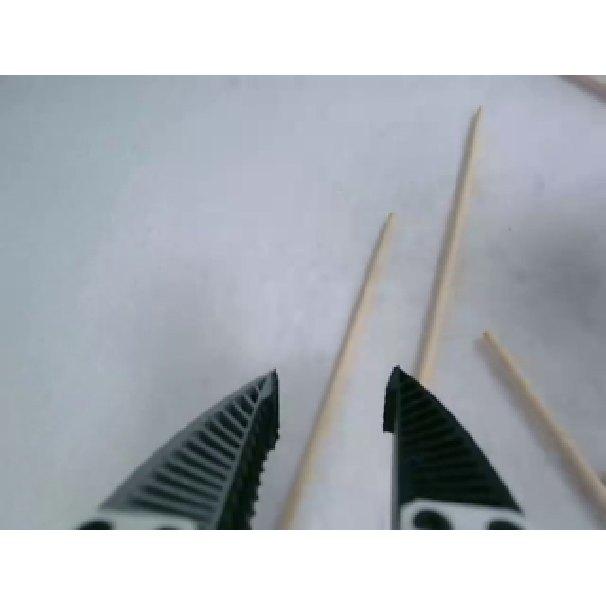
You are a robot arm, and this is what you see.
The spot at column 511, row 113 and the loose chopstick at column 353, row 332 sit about 15.3 cm from each other.
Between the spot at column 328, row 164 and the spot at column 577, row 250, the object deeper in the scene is the spot at column 328, row 164.
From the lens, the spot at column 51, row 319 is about 25.6 cm away.
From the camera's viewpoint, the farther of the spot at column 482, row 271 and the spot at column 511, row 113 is the spot at column 511, row 113.
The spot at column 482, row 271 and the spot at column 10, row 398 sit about 25.7 cm from each other.
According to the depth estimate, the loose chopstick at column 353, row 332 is 20.2 cm from the camera.
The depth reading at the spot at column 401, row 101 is 26.2 cm.
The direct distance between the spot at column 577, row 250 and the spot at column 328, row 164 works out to 13.8 cm.
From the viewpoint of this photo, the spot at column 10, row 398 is 23.7 cm away.
